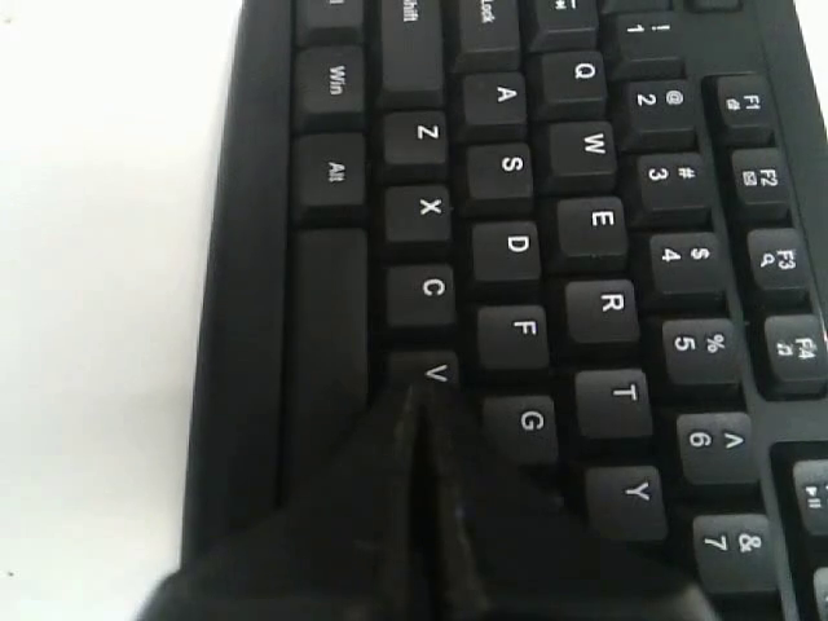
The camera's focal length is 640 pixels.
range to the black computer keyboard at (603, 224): 0.14 m.
